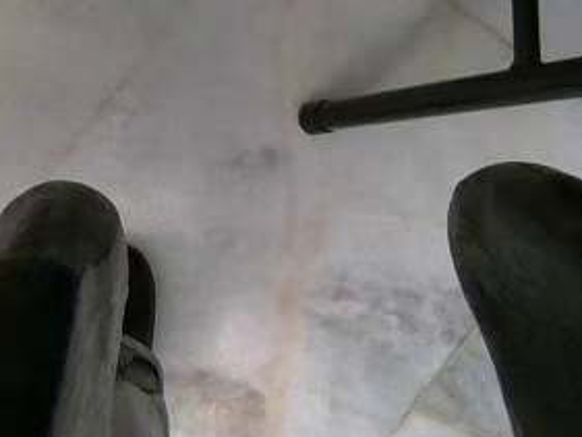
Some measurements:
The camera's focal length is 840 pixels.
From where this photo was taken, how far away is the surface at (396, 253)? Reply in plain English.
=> Looking through the camera, the surface at (396, 253) is about 25.2 in away.
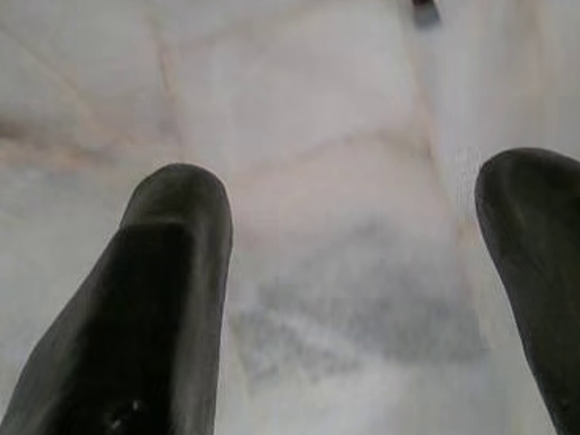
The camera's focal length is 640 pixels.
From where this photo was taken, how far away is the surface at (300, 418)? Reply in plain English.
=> Looking through the camera, the surface at (300, 418) is about 25.6 in away.
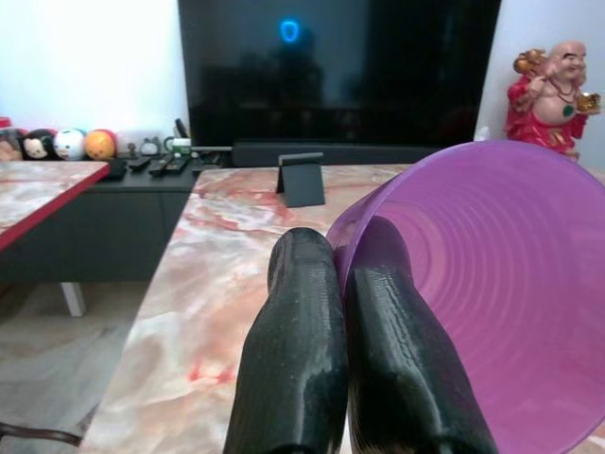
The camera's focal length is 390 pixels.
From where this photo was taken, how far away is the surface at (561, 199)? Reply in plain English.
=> Looking through the camera, the surface at (561, 199) is about 4.0 in away.
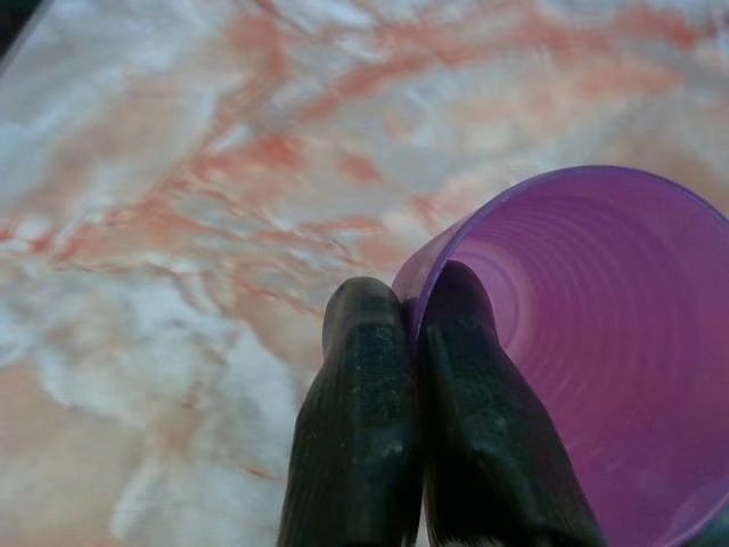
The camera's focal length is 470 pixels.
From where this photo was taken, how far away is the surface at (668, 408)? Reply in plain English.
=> Looking through the camera, the surface at (668, 408) is about 4.1 in away.
